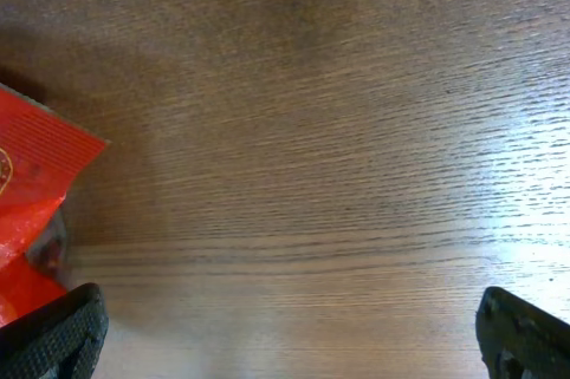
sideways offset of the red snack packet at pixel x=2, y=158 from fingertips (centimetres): left 11.5
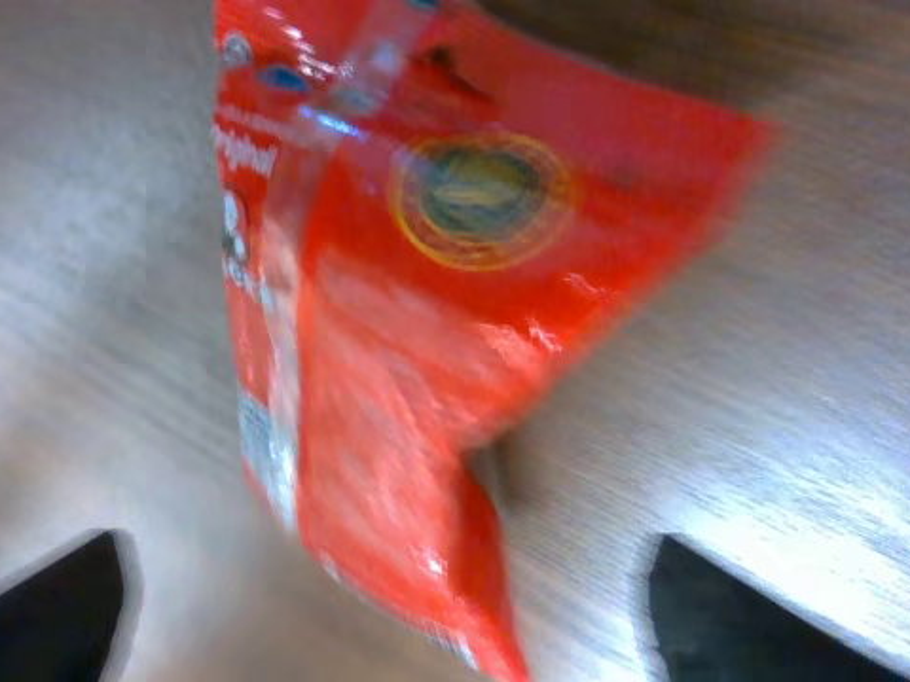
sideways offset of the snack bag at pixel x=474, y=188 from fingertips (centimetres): right 1.5
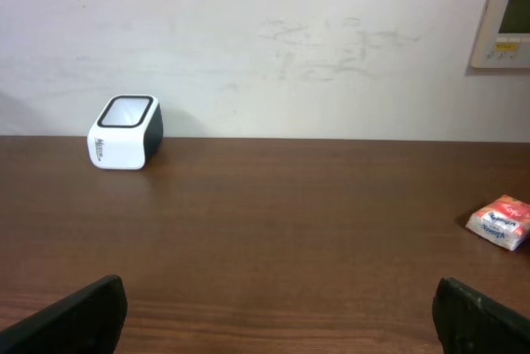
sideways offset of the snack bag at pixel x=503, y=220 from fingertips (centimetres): right 25.7
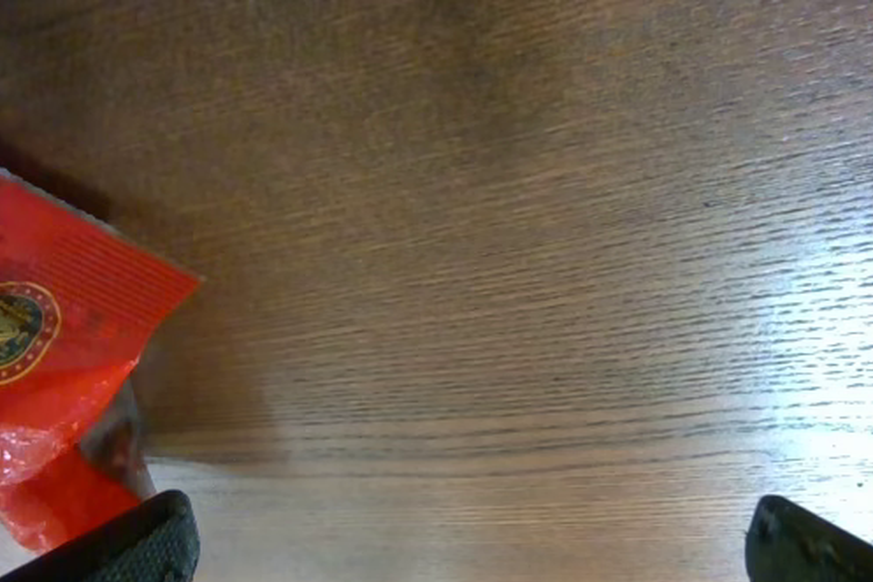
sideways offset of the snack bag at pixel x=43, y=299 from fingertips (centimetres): left 11.5
